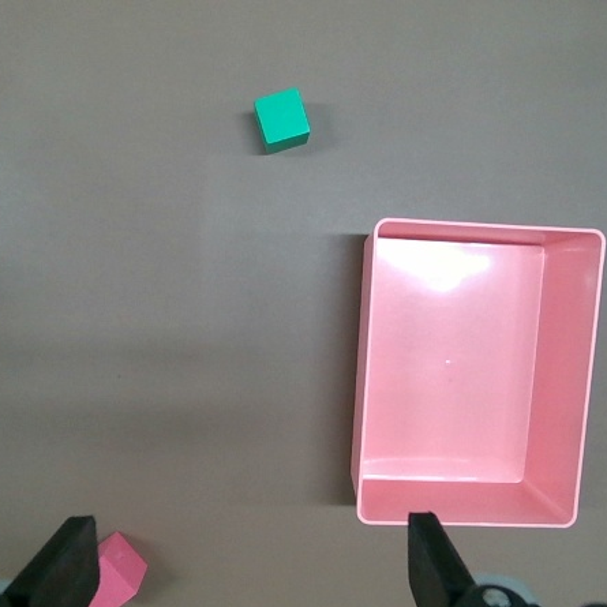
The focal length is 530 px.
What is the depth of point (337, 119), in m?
0.61
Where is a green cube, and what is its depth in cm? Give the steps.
Pixel: (283, 120)
Edge pixels: (274, 94), (290, 147)
Apparent size = sqrt((290 - 274)^2 + (147 - 94)^2) = 55 px
Actual size ≈ 5.7 cm
Depth = focal length * actual size / apparent size = 530 * 5.7 / 55 = 54.9 cm
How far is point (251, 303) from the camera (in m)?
0.63
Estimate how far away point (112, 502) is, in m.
0.65
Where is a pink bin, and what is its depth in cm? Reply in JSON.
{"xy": [570, 382], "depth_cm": 58.4}
